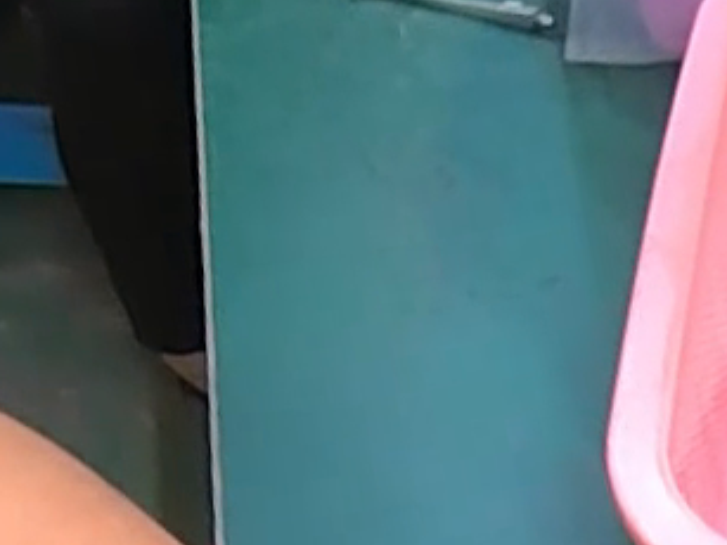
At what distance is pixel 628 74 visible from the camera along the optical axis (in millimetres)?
485

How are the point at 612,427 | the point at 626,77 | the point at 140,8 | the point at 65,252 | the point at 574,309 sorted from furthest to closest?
the point at 65,252 > the point at 140,8 > the point at 626,77 > the point at 574,309 > the point at 612,427

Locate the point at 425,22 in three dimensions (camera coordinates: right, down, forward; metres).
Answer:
(0.023, -0.094, 0.522)

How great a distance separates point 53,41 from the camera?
1.228 meters

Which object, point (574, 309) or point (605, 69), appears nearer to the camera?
point (574, 309)

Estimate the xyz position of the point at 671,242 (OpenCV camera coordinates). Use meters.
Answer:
(0.076, -0.007, 0.335)

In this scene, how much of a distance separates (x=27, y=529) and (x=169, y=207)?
101.9 centimetres

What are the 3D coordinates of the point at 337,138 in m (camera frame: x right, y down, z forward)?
(-0.009, -0.047, 0.486)

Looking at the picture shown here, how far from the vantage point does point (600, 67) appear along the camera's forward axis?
485 millimetres

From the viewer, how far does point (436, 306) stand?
43.2 centimetres

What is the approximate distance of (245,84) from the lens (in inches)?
20.02

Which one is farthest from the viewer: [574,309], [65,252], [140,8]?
[65,252]

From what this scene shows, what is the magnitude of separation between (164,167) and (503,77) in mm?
815

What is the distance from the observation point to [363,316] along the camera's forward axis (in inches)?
17.02

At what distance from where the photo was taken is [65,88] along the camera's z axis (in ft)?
4.142

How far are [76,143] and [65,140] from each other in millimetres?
11

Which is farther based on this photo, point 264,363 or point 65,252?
point 65,252

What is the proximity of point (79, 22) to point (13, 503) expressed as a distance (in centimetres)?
94.1

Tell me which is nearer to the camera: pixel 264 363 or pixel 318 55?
pixel 264 363

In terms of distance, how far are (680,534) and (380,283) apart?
0.181 metres

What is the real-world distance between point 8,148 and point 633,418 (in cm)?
111.8

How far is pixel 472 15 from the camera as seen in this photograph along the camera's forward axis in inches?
20.50

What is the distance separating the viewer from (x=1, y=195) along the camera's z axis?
1.370 meters
